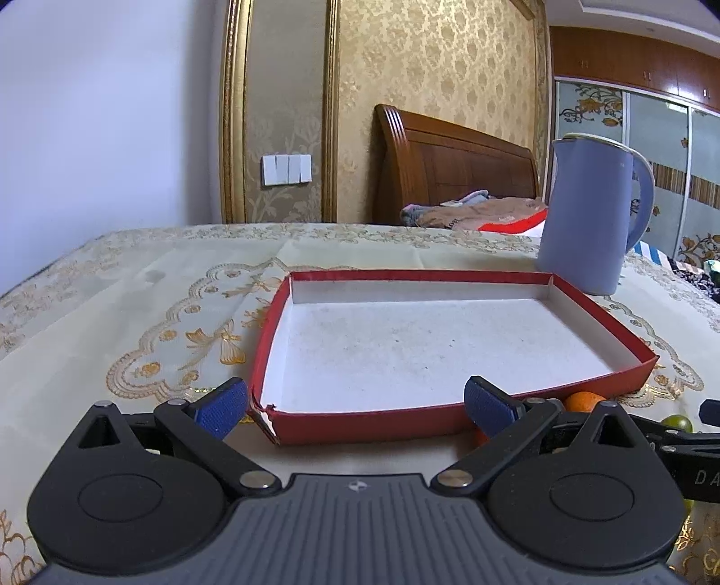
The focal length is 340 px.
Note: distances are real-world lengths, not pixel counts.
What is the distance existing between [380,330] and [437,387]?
0.283 ft

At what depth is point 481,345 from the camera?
282mm

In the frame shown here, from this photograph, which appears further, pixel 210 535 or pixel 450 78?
pixel 450 78

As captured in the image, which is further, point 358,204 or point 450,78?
point 450,78

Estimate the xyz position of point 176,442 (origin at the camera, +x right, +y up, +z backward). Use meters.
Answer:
(-0.047, -0.038, -0.074)

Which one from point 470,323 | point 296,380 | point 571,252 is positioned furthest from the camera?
point 571,252

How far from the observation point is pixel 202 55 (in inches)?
27.98

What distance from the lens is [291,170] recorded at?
0.972 m

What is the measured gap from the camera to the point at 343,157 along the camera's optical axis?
3.767ft

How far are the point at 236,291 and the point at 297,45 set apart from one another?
90.1cm

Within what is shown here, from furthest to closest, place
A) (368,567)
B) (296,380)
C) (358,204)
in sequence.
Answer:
(358,204)
(296,380)
(368,567)

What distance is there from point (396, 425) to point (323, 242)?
1.346 feet

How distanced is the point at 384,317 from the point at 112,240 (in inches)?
24.57

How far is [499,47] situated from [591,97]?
1.682 m

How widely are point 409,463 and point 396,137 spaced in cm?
123.8

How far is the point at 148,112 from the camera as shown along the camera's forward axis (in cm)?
68.1

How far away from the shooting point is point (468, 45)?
142.7 centimetres

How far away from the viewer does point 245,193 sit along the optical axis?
35.44 inches

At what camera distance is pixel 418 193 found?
4.233 feet

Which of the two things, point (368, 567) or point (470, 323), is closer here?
point (368, 567)

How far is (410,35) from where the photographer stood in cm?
114.7

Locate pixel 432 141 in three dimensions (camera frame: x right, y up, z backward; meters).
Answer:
(0.333, 0.699, -1.347)

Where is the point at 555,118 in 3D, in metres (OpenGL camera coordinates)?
(2.150, 1.953, -2.783)
